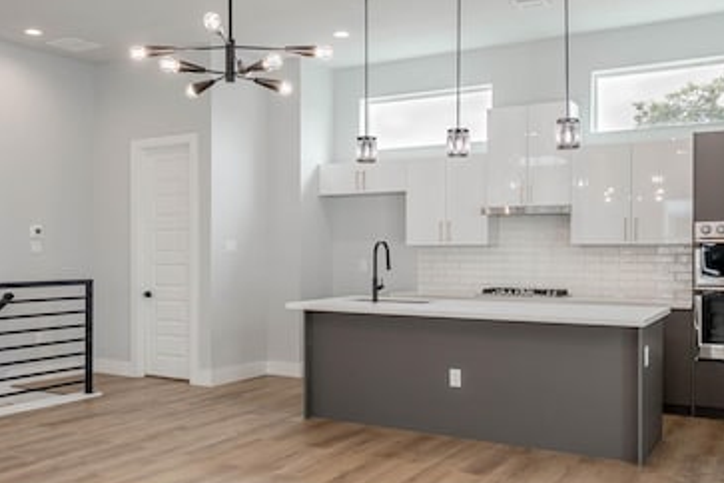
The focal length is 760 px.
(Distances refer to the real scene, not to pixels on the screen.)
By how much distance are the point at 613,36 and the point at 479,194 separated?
5.86 feet

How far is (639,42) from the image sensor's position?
22.5 feet

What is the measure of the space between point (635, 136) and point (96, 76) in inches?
210

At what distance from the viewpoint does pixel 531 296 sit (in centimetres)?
683

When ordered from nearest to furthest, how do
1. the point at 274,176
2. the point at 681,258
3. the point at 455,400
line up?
the point at 455,400 → the point at 681,258 → the point at 274,176

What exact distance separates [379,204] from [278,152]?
119 centimetres

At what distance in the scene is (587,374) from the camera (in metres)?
4.83

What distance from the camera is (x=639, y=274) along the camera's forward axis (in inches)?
262

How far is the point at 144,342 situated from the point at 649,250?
485 cm

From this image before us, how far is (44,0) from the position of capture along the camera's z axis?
19.0 feet

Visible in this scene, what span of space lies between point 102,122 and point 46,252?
5.02ft

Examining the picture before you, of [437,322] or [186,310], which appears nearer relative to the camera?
[437,322]

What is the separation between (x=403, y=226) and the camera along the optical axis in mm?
7811

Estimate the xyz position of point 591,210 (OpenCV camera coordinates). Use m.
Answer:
(1.89, -0.25, 6.52)

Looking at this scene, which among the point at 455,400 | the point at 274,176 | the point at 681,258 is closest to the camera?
the point at 455,400

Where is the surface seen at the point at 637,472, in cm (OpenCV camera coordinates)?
(158, 133, 450)

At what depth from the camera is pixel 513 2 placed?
6.09 metres

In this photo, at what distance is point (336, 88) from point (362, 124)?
50 centimetres

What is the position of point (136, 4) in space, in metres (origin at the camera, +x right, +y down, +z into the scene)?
(-1.79, -1.87, 5.94)

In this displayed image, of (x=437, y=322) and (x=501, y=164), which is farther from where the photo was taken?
(x=501, y=164)

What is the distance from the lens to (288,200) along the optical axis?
781 cm

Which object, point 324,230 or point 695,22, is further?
point 324,230

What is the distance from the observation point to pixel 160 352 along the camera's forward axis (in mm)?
7619
